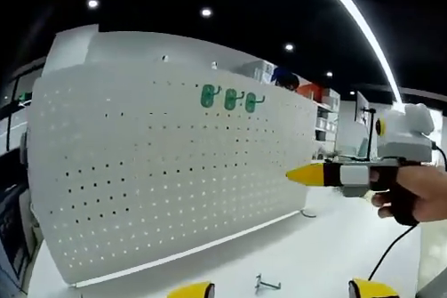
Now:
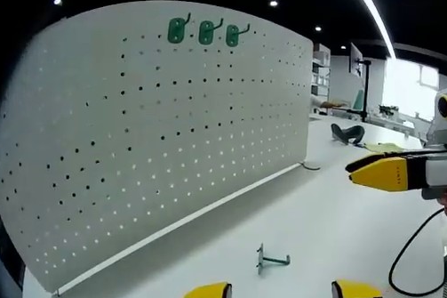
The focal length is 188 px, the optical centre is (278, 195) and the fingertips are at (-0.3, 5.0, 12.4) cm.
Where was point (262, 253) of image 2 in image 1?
[260, 278]
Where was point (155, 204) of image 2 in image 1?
[165, 224]
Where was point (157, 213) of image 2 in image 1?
[167, 231]
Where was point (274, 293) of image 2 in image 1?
out of view
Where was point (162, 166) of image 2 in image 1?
[174, 194]
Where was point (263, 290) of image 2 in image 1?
out of view
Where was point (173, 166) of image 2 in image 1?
[184, 196]
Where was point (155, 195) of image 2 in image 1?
[167, 216]
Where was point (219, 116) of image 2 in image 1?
[231, 167]
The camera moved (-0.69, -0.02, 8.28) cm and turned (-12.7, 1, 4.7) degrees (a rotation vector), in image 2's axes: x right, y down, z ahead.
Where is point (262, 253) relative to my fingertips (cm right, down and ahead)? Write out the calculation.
In image 1: (260, 278)
Lens distortion: too large to triangulate
Depth ≈ 23.4 cm
Right of the camera ≈ -2.0 cm
Down from the camera ≈ 7.4 cm
Offset = (right, down, depth) - fingertips = (-2.0, 7.4, 23.4) - (-0.3, 5.0, 12.4) = (-1.7, 2.4, 11.0) cm
Between the fingers? no
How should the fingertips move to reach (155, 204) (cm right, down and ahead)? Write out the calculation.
In image 1: (165, 224)
Lens distortion: too large to triangulate
Depth ≈ 24.5 cm
Right of the camera ≈ -19.0 cm
Down from the camera ≈ 1.3 cm
Offset = (right, down, depth) - fingertips = (-19.0, 1.3, 24.5) - (-0.3, 5.0, 12.4) = (-18.7, -3.7, 12.1) cm
Between the fingers? no
